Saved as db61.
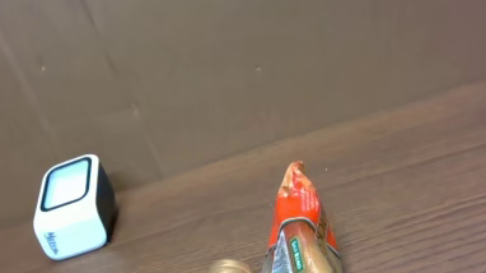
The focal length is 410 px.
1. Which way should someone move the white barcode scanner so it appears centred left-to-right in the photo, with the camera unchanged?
right
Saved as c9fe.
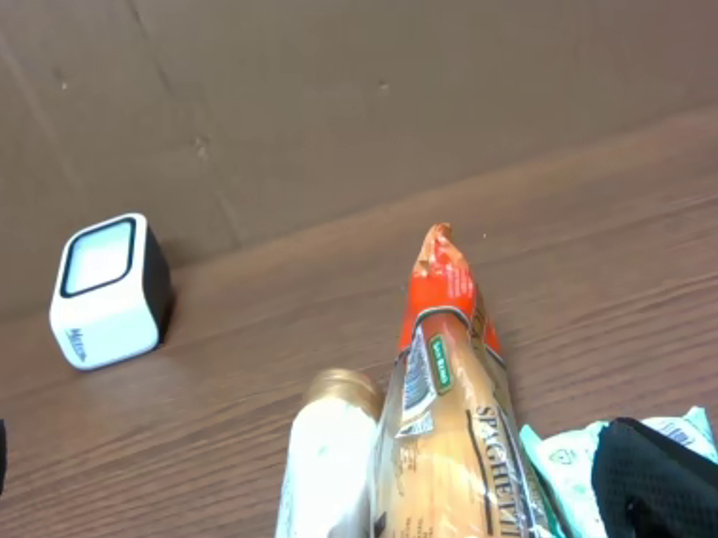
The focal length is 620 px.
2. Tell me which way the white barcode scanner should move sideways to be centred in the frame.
right
